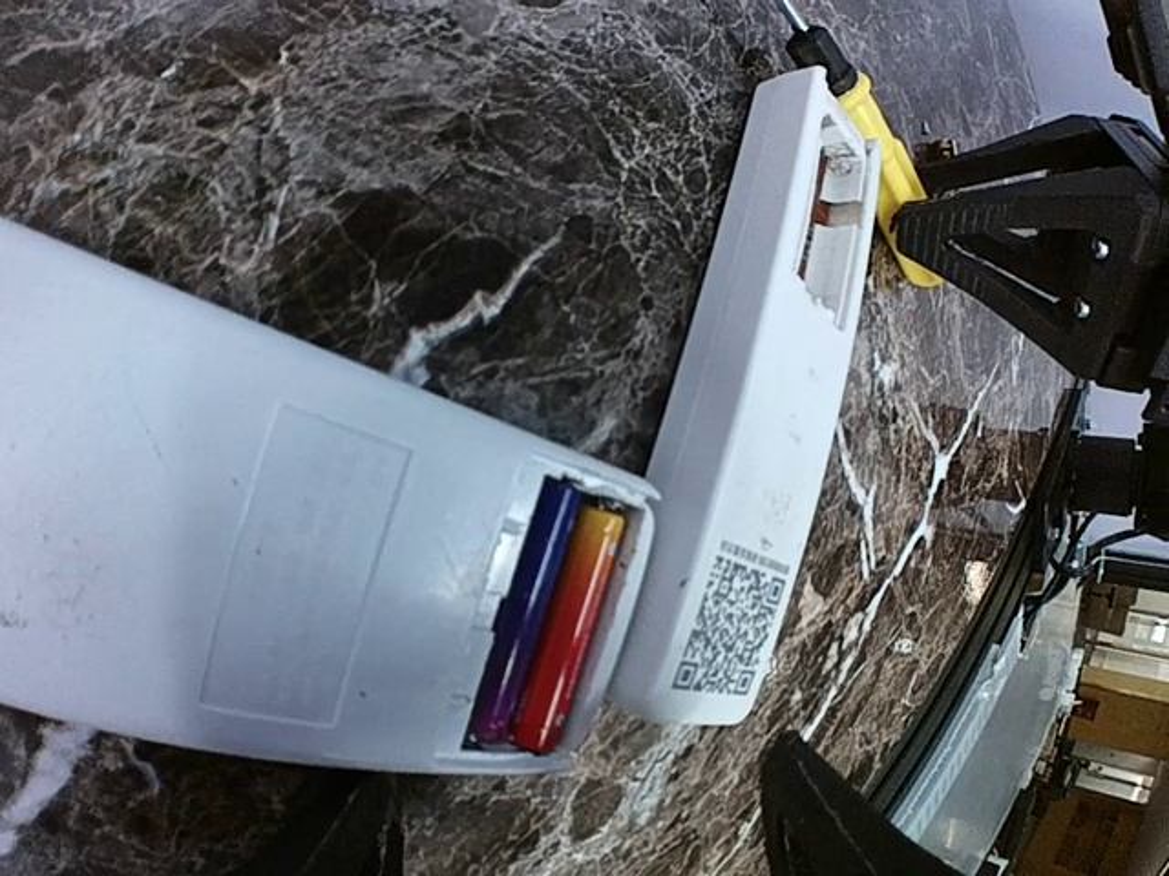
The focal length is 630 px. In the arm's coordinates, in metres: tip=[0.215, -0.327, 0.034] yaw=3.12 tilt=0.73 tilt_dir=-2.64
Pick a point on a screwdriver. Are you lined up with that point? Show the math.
Screwdriver: pixel (813, 46)
Going straight down, the gripper lands at: (565, 759)
Offset right in the picture ~ 0.084 m
Offset up in the picture ~ 0.151 m
Picture right, in the arm's axes = (cos(yaw), sin(yaw)) = (cos(3.12), sin(3.12)) = (-1.000, 0.022)
Picture up, in the arm's axes = (-sin(yaw), cos(yaw)) = (-0.022, -1.000)
Move = offset right * picture right + offset up * picture up = 0.084 * (-1.000, 0.022) + 0.151 * (-0.022, -1.000) = (-0.087, -0.149) m
New position = tip + move = (0.215, -0.327) + (-0.087, -0.149) = (0.128, -0.476) m
Distance to move = sqrt((-0.087)**2 + (-0.149)**2) = 0.173 m
Lined up (within 0.02 m)? 0.173 >= 0.02, so no
